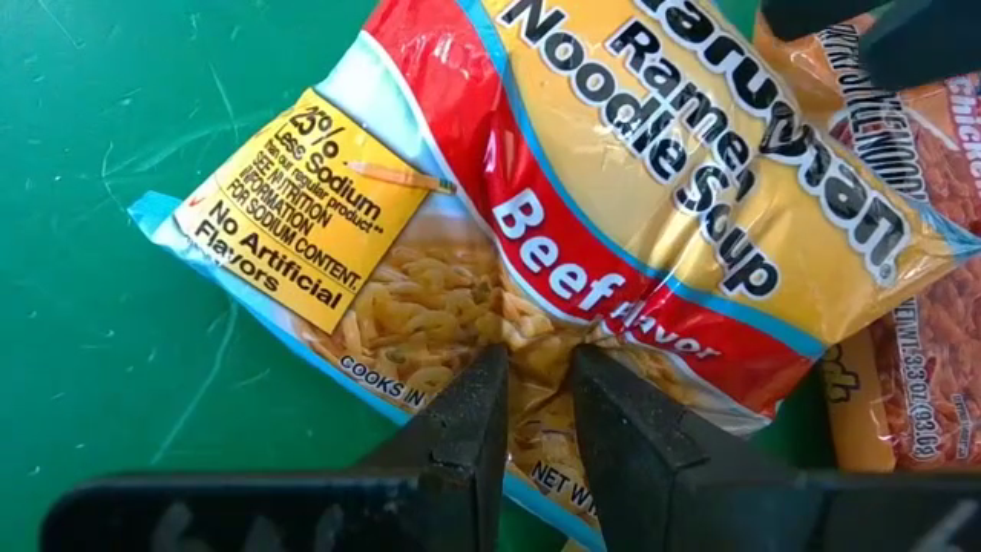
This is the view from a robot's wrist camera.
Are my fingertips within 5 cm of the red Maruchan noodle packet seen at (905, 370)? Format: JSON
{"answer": false}

